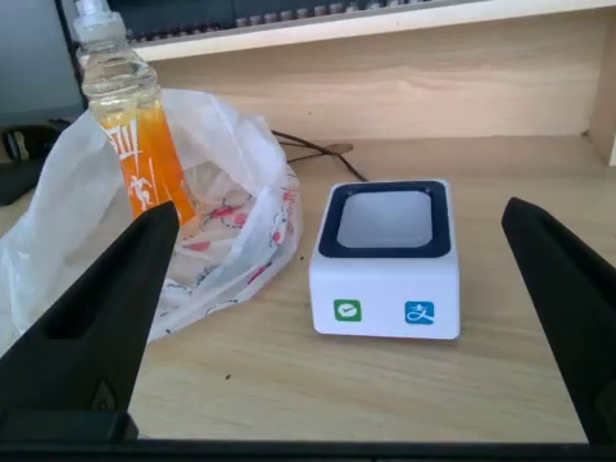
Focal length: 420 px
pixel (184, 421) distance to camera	257 mm
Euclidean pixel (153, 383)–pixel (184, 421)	43 mm
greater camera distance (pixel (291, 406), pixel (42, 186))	Pixel (42, 186)
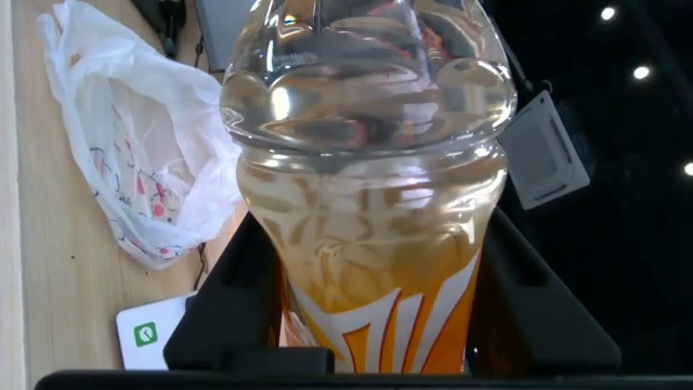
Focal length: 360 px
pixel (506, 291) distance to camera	76 mm
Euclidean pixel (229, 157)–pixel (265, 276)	509 mm
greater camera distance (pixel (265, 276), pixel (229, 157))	Pixel (229, 157)
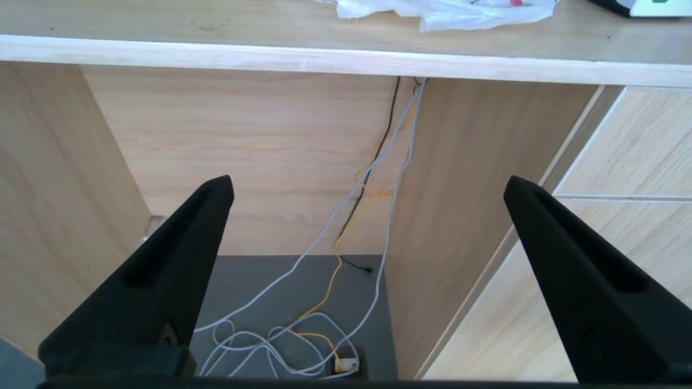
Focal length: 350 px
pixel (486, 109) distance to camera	500 mm
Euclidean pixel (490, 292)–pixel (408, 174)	420 mm
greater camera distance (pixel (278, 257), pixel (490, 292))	Pixel (278, 257)
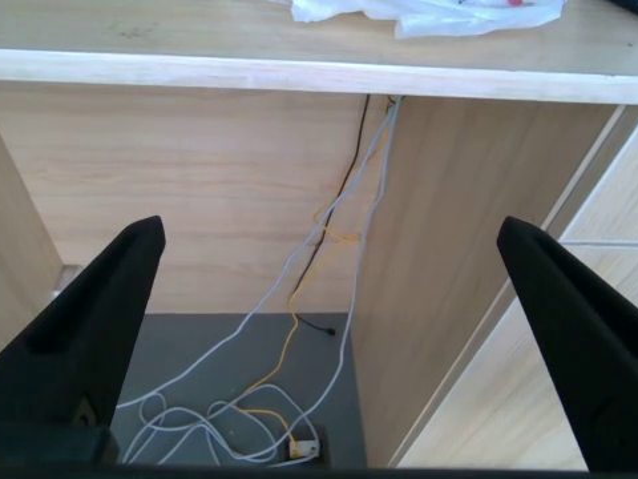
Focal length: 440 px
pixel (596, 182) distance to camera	363 mm
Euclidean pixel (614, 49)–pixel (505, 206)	180 mm
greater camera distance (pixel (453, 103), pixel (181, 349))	Pixel (181, 349)
